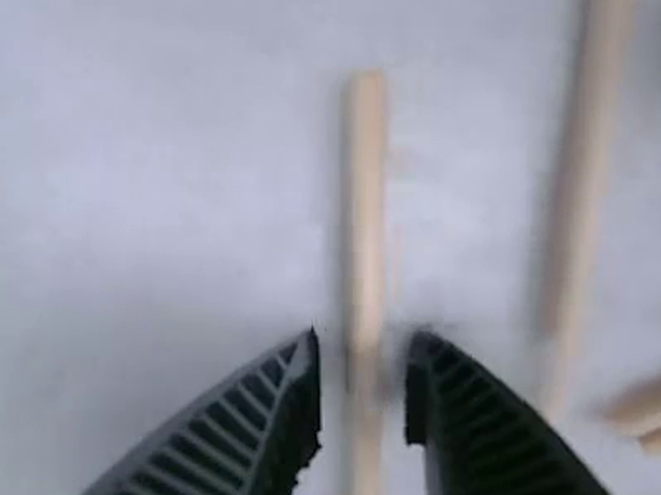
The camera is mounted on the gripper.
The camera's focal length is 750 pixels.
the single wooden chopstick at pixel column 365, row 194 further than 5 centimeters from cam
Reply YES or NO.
YES

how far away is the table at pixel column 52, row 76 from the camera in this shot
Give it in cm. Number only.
11.0

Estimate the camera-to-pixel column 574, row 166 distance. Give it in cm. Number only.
11.0

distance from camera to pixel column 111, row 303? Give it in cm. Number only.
12.1

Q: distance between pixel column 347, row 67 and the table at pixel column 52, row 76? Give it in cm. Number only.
4.3

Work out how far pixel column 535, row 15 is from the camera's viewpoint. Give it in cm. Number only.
10.3

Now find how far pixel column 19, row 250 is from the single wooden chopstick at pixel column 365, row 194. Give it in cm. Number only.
5.5

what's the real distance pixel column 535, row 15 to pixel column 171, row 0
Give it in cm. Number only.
5.1

